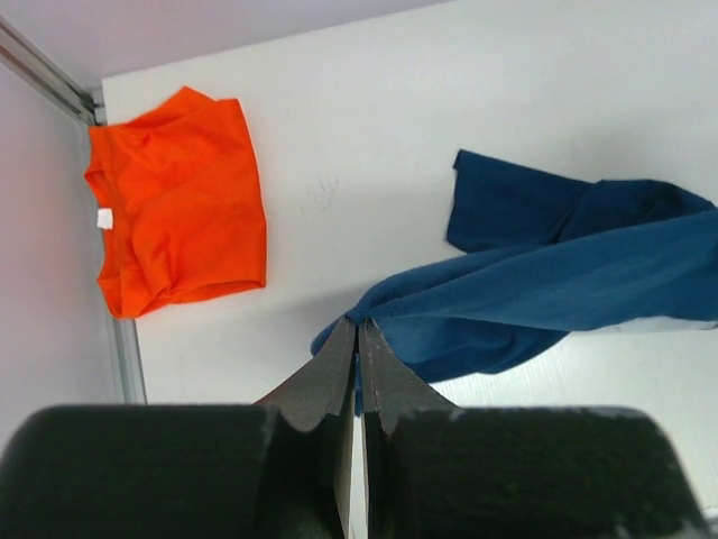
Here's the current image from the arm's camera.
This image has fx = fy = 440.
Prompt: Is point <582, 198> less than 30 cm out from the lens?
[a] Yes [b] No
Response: [b]

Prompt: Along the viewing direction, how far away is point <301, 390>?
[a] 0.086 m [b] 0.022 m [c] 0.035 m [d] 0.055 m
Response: [a]

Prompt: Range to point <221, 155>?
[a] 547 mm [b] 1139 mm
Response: [a]

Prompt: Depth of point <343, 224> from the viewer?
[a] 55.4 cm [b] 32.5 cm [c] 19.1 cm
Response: [a]

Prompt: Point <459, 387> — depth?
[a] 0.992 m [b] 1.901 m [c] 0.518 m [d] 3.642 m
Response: [c]

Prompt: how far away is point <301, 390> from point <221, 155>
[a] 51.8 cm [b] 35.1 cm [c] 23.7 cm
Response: [a]

